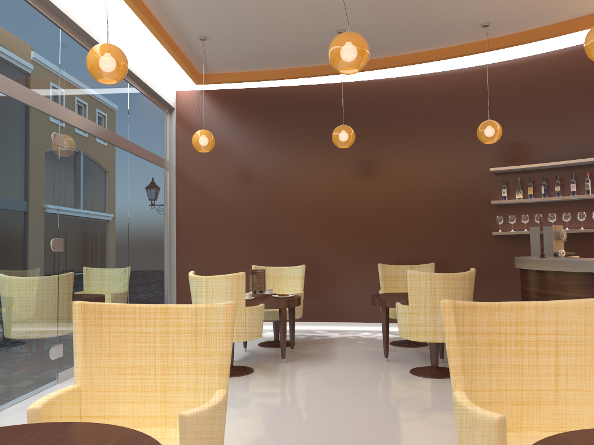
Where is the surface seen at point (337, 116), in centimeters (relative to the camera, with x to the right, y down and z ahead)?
(62, -164, 797)

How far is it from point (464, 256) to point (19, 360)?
564 cm

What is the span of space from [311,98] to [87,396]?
657 cm

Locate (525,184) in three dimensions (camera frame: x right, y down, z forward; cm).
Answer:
(310, -51, 697)

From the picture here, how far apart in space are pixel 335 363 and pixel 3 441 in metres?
4.26

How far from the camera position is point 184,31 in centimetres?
651

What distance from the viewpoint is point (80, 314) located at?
2.19 metres

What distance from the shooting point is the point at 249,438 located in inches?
132

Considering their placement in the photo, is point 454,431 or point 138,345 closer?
point 138,345

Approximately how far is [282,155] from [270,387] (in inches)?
170

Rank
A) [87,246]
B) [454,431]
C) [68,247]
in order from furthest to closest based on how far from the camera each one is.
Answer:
1. [87,246]
2. [68,247]
3. [454,431]

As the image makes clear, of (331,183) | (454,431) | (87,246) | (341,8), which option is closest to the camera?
(454,431)

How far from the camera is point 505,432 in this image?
1.67 meters

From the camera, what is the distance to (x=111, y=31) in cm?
591

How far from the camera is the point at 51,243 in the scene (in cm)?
475

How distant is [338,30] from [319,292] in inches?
149

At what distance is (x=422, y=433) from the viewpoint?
3389 millimetres

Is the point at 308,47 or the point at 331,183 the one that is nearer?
the point at 308,47

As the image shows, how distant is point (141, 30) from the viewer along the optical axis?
243 inches

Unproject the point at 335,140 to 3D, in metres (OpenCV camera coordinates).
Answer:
(0.48, -1.03, 6.42)

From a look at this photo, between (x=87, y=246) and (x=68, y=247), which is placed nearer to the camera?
(x=68, y=247)

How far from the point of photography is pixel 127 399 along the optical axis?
7.38ft

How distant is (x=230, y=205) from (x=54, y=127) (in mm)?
3561
